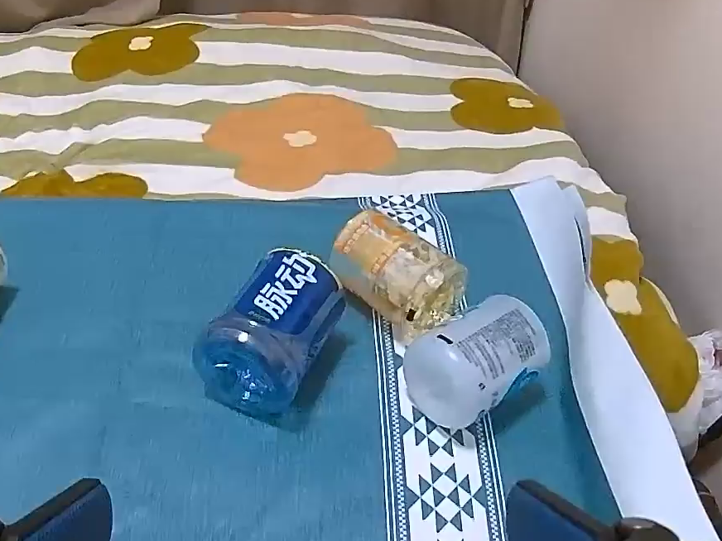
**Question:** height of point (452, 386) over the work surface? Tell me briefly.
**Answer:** Relative to the work surface, the height of point (452, 386) is 46 millimetres.

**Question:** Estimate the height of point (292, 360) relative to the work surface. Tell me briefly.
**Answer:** Relative to the work surface, the height of point (292, 360) is 48 millimetres.

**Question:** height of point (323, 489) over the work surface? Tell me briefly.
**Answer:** Relative to the work surface, the height of point (323, 489) is 0 millimetres.

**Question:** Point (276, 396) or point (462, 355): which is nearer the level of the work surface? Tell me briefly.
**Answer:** The one that's lower is point (276, 396).

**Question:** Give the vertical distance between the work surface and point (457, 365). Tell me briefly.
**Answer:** Relative to the work surface, the height of point (457, 365) is 56 millimetres.

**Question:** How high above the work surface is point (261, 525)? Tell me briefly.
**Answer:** Relative to the work surface, the height of point (261, 525) is 0 millimetres.

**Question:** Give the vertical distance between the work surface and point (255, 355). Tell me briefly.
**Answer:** Relative to the work surface, the height of point (255, 355) is 53 millimetres.

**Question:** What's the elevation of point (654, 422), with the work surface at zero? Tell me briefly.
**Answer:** Relative to the work surface, the height of point (654, 422) is 63 millimetres.

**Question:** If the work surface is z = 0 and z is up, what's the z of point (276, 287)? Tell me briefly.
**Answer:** Measured up from the work surface, point (276, 287) is at 62 millimetres.

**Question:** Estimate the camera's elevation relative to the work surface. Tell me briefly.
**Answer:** The lens's height over the work surface is 314 millimetres.

